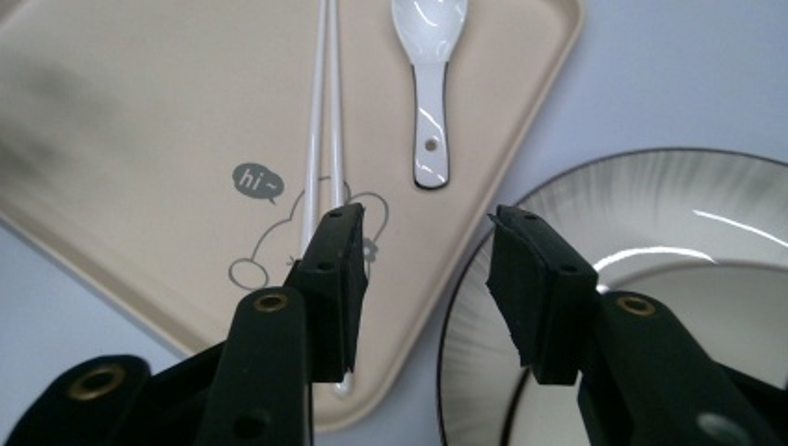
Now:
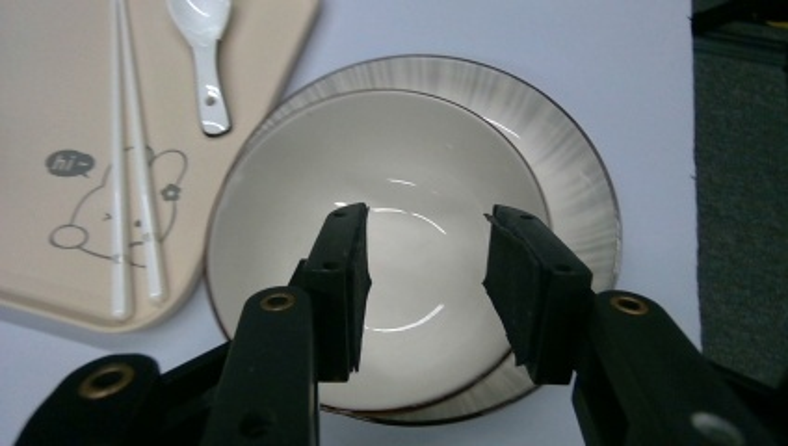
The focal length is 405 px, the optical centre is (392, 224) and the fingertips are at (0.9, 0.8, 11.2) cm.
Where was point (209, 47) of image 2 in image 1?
[434, 69]
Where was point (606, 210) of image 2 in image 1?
out of view
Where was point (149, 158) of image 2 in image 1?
[345, 198]
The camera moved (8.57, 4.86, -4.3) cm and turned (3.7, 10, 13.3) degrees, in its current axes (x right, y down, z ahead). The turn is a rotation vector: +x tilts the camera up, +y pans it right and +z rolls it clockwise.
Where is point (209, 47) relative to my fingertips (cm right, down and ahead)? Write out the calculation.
Same point in image 1: (434, 69)
Lens distortion: small
With the camera's turn undone = (434, 69) rotated by (-3.7, -10, -13.3) degrees = (330, 100)
Shift in x = 330 − 209 = 121 px
Pixels from centre = 330 − 392 = -62 px
Depth = (focal length × move right − pixels from centre × move ahead) / shift = (405 × 8.57 − (-62) × (-4.3)) / 121 = (3470.85 − 266.6) / 121 = 3204.25 / 121 = 26.5 cm
Right of the camera ≈ -12.1 cm
Down from the camera ≈ -11.7 cm
Offset = (right, down, depth) − fingertips = (-12.1, -11.7, 26.5) − (0.9, 0.8, 11.2) = (-13.0, -12.5, 15.3) cm
Is that point where the fingertips would close? no
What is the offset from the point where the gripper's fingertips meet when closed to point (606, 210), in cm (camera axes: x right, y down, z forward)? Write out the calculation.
Same point in image 1: out of view, so can't triangulate
Depth ≈ 17.8 cm
Right of the camera = (x − centre x) × depth / focal length = (606 − 392) × 17.8 / 405 = 9.4 cm
Down from the camera = (y − centre y) × depth / focal length = (210 − 224) × 17.8 / 405 = -0.6 cm
Offset = (right, down, depth) − fingertips = (9.4, -0.6, 17.8) − (0.9, 0.8, 11.2) = (8.5, -1.4, 6.6) cm
Is that point where the fingertips would close? no
